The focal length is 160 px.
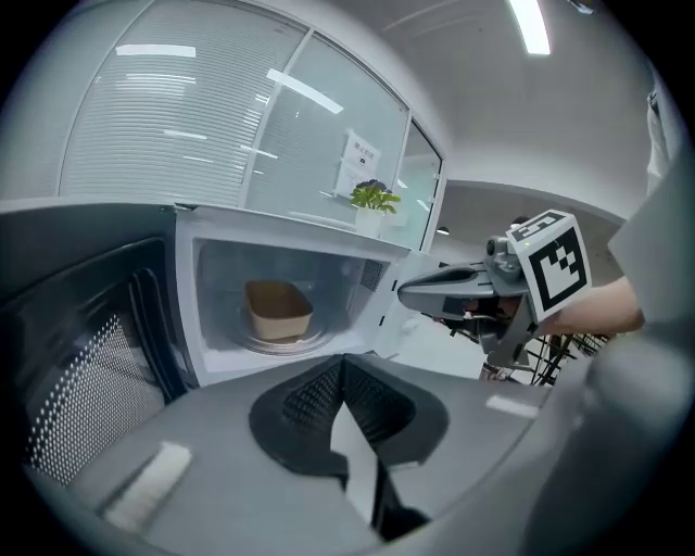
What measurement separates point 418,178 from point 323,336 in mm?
2089

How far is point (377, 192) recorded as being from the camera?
364 mm

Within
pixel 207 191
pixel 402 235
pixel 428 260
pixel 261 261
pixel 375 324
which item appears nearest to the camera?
pixel 428 260

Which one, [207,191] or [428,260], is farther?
[207,191]

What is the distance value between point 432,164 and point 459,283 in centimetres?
240.2

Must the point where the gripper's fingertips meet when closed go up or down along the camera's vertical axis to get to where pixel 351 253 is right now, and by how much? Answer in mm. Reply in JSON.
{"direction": "up", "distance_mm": 84}

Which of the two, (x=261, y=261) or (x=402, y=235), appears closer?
(x=261, y=261)

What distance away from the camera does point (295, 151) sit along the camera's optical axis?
2.522 feet

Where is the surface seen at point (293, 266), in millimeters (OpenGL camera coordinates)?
(-155, 28, -481)

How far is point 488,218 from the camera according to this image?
9.621ft

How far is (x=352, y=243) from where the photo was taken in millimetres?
217

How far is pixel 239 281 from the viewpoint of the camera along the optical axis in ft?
1.291

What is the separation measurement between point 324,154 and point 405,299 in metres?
1.060

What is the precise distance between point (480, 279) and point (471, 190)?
4287 mm

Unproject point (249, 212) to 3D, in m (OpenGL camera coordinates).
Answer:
(-0.090, 0.060, -0.136)

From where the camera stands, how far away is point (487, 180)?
156.5cm

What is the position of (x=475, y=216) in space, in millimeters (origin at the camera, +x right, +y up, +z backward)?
(3043, 1393, -3129)

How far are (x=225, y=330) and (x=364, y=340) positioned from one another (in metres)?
0.272

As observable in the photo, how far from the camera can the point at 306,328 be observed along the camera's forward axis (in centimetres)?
29.4

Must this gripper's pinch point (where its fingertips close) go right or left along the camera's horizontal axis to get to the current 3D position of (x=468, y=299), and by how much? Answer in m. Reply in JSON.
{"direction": "right", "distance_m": 0.105}

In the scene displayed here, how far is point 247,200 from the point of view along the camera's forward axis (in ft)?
2.354

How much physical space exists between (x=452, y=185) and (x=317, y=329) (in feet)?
9.522

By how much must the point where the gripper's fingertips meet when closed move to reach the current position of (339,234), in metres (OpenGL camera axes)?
(-0.015, 0.106, -0.090)

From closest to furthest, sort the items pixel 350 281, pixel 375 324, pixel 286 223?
pixel 286 223 < pixel 375 324 < pixel 350 281

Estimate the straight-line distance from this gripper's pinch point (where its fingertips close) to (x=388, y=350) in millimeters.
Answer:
276

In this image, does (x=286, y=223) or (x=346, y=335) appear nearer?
(x=286, y=223)

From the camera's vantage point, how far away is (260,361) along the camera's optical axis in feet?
0.708
